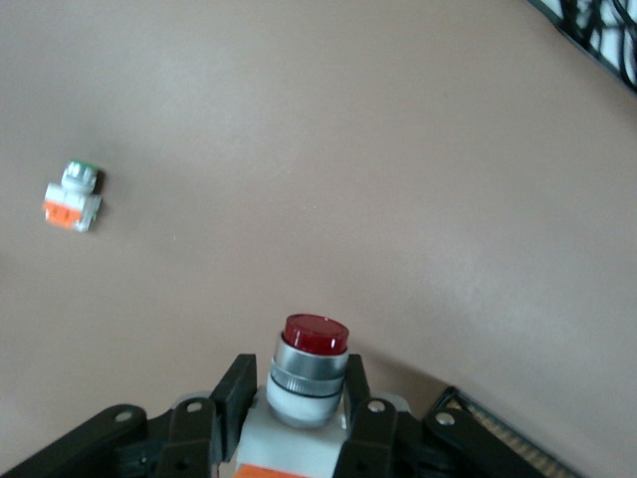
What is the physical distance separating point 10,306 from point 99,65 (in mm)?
266

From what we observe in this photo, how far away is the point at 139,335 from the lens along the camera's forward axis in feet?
1.348

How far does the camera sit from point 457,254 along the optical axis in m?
0.409

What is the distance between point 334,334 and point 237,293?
0.287 m

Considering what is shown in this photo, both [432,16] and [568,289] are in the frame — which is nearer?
[432,16]

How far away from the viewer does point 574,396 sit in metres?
0.434

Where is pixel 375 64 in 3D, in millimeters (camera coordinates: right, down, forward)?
(54, -178, 381)

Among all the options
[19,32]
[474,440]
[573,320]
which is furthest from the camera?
[573,320]

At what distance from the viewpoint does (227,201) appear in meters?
0.395

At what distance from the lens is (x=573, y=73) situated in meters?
0.388

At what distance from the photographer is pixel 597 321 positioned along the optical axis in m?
0.423

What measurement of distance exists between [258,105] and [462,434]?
353mm

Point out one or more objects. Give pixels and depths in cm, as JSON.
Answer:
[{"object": "red button", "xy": [314, 337], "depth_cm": 13.1}, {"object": "pale cap", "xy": [74, 197], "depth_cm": 36.3}]

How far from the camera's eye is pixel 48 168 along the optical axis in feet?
1.265

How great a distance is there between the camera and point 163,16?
0.369m

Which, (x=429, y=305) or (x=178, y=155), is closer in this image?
(x=178, y=155)

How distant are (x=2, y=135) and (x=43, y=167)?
0.156 feet

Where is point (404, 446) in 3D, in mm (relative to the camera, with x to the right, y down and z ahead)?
(23, 56, 106)
